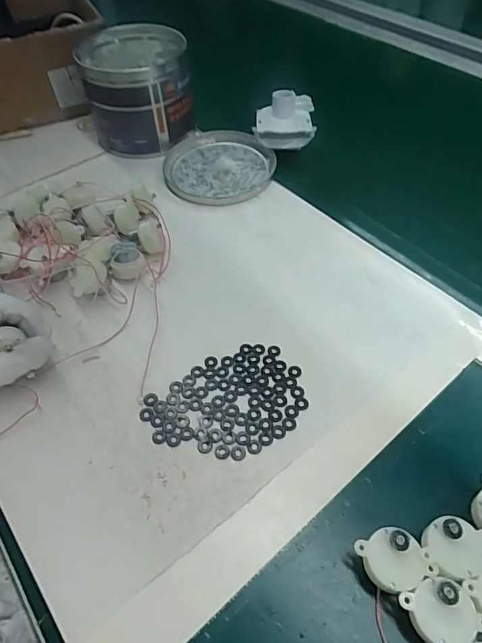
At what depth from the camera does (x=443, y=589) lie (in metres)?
0.233

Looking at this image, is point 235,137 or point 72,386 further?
point 235,137

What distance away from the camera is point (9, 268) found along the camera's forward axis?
0.398m

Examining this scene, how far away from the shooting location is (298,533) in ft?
0.916

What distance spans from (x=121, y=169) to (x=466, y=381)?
434 millimetres

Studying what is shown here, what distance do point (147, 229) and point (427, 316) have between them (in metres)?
0.269

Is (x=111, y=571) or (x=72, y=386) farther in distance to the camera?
(x=72, y=386)

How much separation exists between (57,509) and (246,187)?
371 mm

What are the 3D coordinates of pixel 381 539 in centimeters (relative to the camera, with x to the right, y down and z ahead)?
(8.1, 12.6, 25.3)

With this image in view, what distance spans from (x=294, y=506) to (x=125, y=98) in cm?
44.5

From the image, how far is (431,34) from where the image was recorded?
0.726 meters

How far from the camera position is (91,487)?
298 millimetres

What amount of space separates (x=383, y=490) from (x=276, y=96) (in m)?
0.453

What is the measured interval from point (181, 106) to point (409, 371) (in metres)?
0.388

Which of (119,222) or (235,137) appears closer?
(119,222)

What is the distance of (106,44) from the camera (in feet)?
1.744

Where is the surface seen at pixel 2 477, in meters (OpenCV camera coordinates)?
(-0.166, 0.108, 0.304)

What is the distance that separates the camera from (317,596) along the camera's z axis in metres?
0.259

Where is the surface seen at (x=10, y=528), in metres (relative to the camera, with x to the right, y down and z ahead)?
(-0.150, 0.134, 0.284)

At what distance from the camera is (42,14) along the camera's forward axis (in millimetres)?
610

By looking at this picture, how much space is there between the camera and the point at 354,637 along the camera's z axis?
0.246 metres

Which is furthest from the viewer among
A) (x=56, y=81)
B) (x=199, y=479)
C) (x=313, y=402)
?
(x=56, y=81)

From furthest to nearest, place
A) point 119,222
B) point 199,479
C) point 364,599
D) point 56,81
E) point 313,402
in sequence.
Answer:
point 56,81 > point 119,222 > point 313,402 > point 199,479 > point 364,599
